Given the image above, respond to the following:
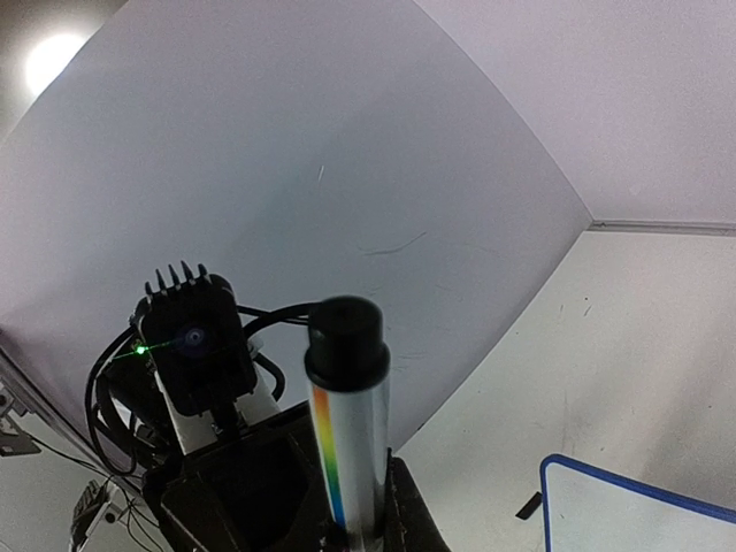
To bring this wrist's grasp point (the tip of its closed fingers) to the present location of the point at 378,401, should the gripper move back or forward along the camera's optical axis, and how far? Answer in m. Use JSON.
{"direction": "back", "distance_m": 0.044}

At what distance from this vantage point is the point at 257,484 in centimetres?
14.7

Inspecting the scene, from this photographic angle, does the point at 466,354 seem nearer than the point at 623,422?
No

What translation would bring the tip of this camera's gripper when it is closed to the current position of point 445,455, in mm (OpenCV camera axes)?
(138, 245, 505)

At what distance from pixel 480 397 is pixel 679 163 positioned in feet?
1.687

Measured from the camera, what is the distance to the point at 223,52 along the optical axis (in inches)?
23.01

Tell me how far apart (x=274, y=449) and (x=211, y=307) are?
64 millimetres

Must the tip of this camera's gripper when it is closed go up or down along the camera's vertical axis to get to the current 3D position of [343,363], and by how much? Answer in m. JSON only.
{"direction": "up", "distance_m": 0.041}

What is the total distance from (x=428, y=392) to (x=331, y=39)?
68.0 centimetres

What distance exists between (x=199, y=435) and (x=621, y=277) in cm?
65.4

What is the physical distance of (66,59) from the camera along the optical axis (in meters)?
0.520

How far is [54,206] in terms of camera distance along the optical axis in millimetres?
554

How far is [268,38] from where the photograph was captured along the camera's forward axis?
596mm

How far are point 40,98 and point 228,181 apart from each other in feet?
1.406

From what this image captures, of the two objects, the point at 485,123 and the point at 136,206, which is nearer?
the point at 136,206

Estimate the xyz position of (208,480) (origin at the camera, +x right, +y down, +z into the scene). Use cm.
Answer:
(-6.1, 8.2, 13.7)

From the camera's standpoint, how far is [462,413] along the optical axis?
0.653 meters

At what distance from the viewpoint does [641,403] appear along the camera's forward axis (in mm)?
387

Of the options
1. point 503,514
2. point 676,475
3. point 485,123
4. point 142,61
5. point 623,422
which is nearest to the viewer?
point 676,475

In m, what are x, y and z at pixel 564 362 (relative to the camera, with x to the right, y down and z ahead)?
(0.316, 0.134, 0.551)

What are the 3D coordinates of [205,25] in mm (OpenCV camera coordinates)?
(-275, -445, 570)

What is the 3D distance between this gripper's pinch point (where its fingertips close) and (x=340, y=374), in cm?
6.2

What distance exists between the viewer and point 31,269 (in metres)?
0.555

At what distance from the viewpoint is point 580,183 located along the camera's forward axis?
2.350 ft

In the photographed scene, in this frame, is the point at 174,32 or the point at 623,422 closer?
the point at 623,422

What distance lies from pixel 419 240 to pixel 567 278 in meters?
0.300

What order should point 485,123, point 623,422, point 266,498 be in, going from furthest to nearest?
point 485,123 > point 623,422 > point 266,498
